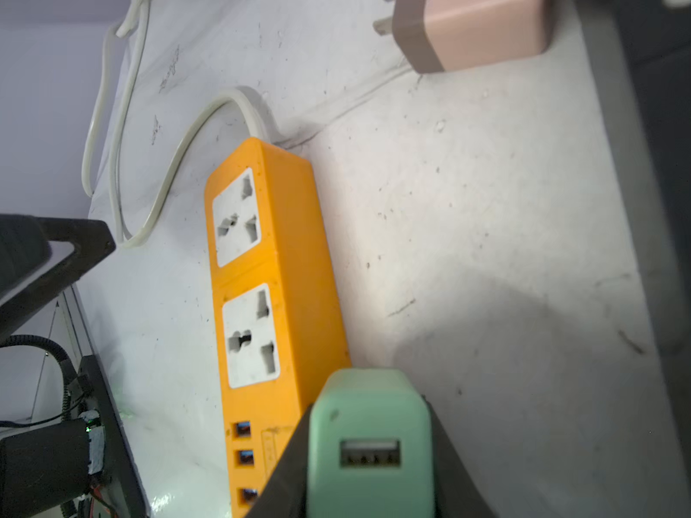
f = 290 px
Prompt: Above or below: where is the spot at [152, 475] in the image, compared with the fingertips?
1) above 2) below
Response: 2

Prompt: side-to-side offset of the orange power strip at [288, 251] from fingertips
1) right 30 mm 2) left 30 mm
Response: 2

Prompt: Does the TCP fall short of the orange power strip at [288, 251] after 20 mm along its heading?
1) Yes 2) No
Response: 1

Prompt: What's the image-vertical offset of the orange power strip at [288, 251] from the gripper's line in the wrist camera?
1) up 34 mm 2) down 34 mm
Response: 1

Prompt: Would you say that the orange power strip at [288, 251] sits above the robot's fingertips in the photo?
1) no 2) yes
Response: 2

